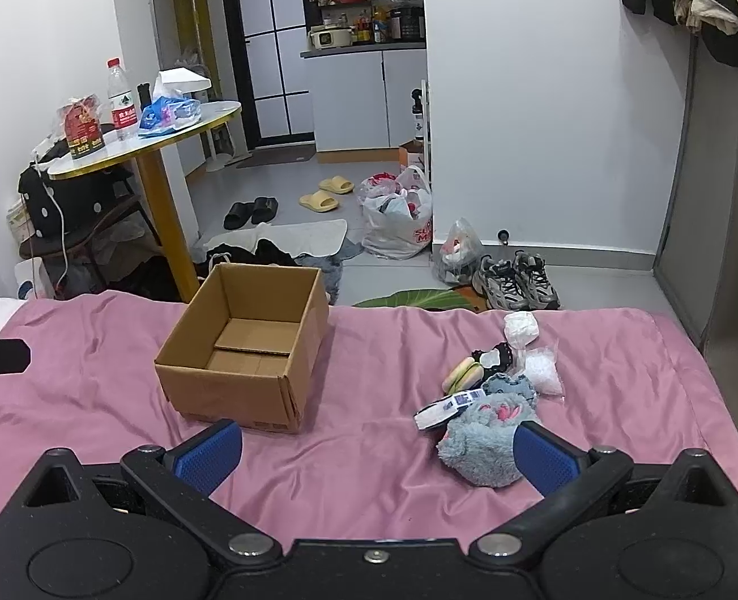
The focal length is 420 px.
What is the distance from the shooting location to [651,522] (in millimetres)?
51

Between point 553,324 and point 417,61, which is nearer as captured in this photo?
point 553,324

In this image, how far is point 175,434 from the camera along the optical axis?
18.34 inches

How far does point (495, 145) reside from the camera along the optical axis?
1.315 metres

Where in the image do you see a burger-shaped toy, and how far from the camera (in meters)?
(464, 374), 0.453 meters

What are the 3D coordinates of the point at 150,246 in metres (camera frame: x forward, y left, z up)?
(1.609, 0.915, 0.235)

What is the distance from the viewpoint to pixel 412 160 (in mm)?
1876

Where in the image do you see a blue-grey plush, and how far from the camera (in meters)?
(483, 438), 0.364 meters

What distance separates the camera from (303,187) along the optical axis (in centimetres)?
234.8

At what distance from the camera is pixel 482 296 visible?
4.514 feet

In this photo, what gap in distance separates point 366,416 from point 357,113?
7.774ft

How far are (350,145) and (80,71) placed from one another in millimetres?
1723

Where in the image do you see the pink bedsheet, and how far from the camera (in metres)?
(365, 458), 0.425 metres

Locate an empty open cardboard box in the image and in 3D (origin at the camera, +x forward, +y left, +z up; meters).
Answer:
[246,344], at (0.570, 0.170, -0.061)

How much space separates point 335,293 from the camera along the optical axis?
1.477 metres

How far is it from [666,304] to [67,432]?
171.4 centimetres

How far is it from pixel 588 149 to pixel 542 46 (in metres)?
0.389

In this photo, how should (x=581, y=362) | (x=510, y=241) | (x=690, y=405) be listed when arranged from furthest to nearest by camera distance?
(x=510, y=241) > (x=581, y=362) > (x=690, y=405)

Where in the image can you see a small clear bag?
(543, 370)

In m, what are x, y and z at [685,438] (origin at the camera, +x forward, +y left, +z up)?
(0.359, -0.355, -0.151)

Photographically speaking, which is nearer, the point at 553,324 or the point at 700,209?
the point at 553,324

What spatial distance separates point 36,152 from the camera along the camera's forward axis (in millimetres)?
1085

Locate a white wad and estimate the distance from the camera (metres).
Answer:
(520, 328), 0.518 metres
